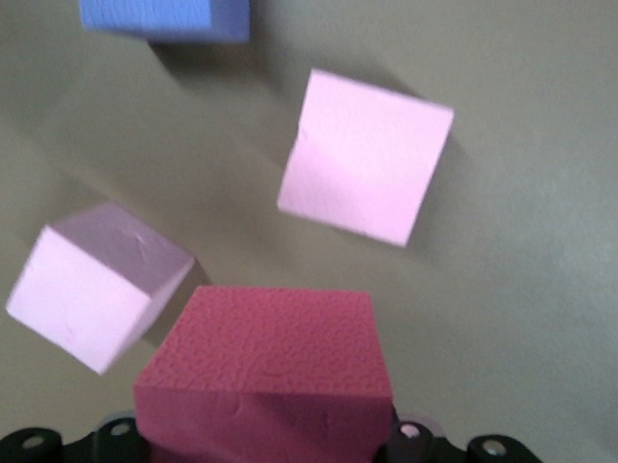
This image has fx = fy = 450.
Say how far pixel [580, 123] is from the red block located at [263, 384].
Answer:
21.8 centimetres
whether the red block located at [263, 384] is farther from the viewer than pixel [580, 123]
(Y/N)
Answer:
N
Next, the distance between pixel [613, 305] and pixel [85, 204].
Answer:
32.2 centimetres
